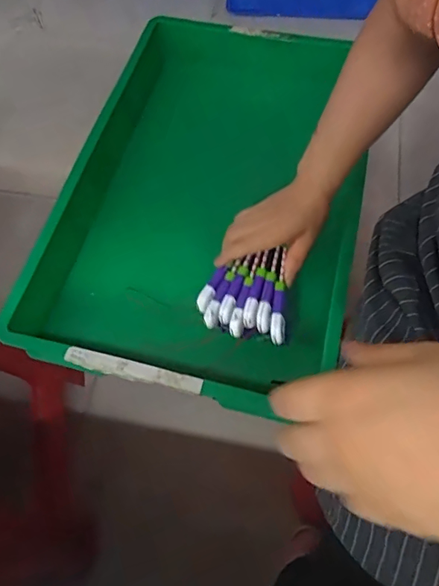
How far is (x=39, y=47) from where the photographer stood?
1443mm

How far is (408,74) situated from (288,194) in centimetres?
17.3

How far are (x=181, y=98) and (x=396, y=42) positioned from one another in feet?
1.196

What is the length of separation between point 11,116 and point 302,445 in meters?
1.539

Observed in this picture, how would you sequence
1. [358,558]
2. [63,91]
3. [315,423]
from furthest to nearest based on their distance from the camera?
1. [63,91]
2. [358,558]
3. [315,423]

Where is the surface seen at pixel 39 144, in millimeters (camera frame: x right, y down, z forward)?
(-596, -495, 1550)

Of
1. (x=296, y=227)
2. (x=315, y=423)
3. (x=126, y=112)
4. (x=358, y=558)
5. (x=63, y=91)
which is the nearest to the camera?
(x=315, y=423)

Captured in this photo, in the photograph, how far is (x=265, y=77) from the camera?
0.719m

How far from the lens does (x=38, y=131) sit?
153.3cm

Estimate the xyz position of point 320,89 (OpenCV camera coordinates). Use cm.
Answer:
(16.1, -32.6, 73.1)

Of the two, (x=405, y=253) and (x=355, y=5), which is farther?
(x=355, y=5)

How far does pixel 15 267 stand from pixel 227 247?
915 millimetres

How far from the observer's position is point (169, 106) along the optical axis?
28.06 inches

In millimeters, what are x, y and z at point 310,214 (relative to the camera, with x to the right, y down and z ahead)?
(101, -88, 524)

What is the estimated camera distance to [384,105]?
475mm

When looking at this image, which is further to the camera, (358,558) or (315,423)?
(358,558)

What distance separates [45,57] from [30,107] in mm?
166

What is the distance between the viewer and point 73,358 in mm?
518

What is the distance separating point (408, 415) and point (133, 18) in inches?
67.90

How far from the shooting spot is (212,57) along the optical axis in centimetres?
71.0

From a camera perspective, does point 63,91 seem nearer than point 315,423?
No

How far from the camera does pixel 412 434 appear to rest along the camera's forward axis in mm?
194

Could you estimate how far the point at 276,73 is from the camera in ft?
2.348
